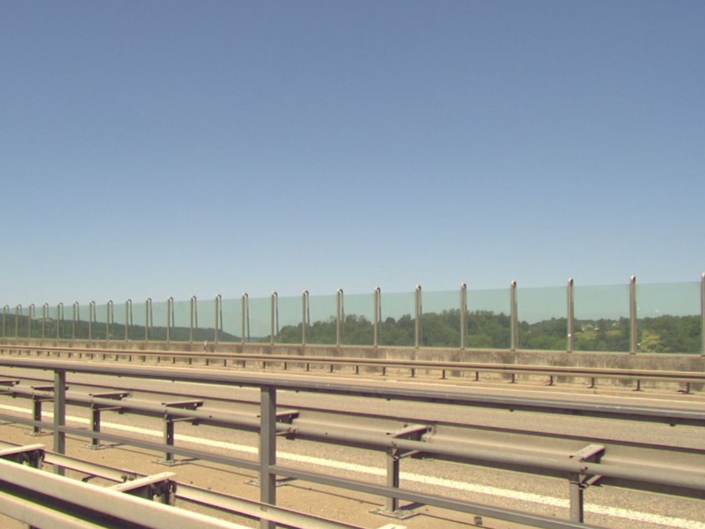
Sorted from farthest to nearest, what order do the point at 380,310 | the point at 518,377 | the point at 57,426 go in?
the point at 380,310, the point at 518,377, the point at 57,426

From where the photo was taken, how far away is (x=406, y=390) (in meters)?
21.9

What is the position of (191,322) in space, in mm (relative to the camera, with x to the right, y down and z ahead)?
(-8783, 3045, 35113)

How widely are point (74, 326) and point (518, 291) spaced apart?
30.2 meters

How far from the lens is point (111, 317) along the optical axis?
40012 millimetres

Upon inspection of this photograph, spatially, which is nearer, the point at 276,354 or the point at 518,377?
the point at 518,377

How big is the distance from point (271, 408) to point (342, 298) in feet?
51.9

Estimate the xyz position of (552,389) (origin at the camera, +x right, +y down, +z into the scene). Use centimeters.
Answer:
(652, 404, 2226)

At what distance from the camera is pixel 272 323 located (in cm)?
3171

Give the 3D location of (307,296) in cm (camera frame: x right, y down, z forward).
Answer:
(-215, 149, 3091)

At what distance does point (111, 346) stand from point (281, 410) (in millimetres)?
28838

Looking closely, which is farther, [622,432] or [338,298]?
[338,298]

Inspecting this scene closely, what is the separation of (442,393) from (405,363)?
6221 millimetres

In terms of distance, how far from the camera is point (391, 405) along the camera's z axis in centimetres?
1578

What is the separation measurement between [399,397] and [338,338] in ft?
35.8

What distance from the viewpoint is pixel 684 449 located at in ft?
31.6

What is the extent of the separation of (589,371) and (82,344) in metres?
31.9

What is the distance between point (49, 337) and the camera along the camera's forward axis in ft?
145

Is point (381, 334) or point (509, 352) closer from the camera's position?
point (509, 352)

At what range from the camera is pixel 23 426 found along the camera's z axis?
9266 millimetres

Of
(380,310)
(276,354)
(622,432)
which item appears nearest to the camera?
(622,432)

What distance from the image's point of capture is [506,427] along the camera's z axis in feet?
38.6

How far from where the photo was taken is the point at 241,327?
32706 millimetres
